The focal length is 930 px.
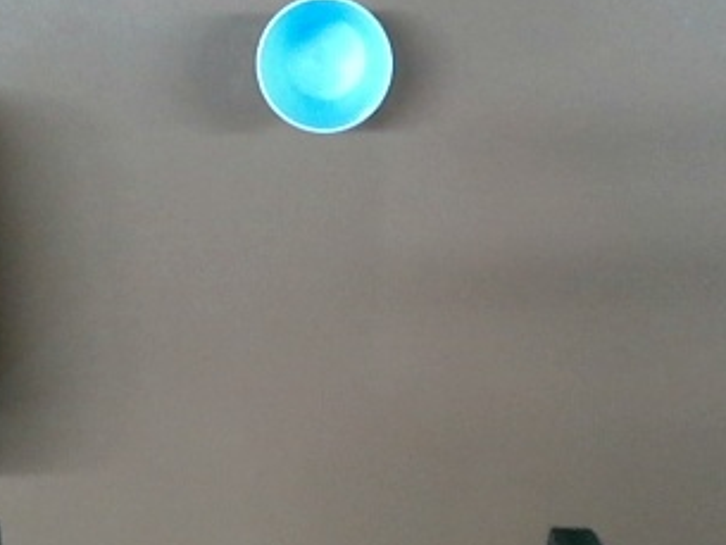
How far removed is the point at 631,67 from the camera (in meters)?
0.61

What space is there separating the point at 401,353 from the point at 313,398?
7.1cm

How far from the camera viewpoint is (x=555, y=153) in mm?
620

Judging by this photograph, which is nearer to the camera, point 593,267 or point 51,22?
point 51,22

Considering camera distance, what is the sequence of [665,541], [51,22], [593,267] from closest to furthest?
1. [51,22]
2. [593,267]
3. [665,541]

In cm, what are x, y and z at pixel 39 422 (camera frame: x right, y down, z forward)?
(-23.2, 10.7, 65.9)

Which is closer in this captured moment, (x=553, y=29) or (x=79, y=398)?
(x=553, y=29)

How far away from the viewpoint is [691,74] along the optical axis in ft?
2.00

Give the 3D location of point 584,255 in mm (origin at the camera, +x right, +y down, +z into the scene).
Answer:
(152, -12, 639)

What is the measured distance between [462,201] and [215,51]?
19.2 cm

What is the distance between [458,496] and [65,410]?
0.29 m

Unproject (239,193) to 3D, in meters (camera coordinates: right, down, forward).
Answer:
(-0.084, -0.053, 0.620)

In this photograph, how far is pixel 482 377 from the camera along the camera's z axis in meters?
0.66

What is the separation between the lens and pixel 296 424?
26.19 inches

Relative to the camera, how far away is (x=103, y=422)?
66.0 cm

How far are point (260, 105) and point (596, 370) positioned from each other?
29.9cm

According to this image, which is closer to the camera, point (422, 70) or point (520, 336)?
point (422, 70)

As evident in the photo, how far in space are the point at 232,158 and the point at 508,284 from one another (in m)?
0.21

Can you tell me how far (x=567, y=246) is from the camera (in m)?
0.64

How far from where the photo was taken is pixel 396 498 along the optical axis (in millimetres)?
683

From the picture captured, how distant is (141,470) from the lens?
0.67 metres

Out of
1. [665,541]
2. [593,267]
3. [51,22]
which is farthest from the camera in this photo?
[665,541]

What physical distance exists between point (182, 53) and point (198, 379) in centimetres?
22.7
